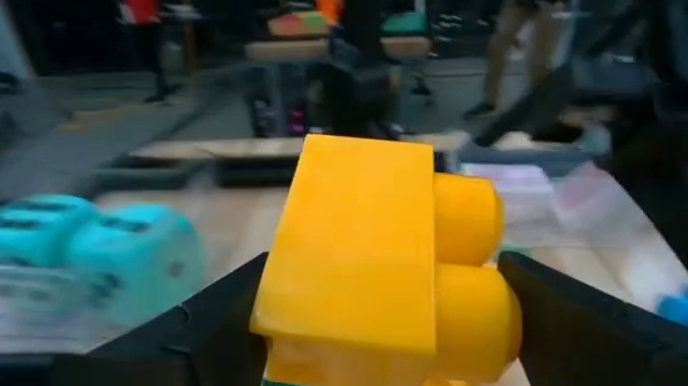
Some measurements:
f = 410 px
### What's the length of the vector from the yellow block seen at (378, 272) to the surface at (557, 174)?
Roughly 46.1 cm

### distance from camera to the surface at (255, 170)?
Roughly 59.0 cm

### Along the viewing direction, how far away is the yellow block seen at (378, 272)?
Roughly 9.0 cm

### Would the surface at (350, 171) be farther from the viewpoint than the surface at (536, 280)?
Yes

### What's the 3D distance the surface at (337, 209) to the surface at (536, 280)?
Roughly 4.8 cm

### How far off is the surface at (255, 170) from the surface at (636, 79)?
Roughly 49.2 cm

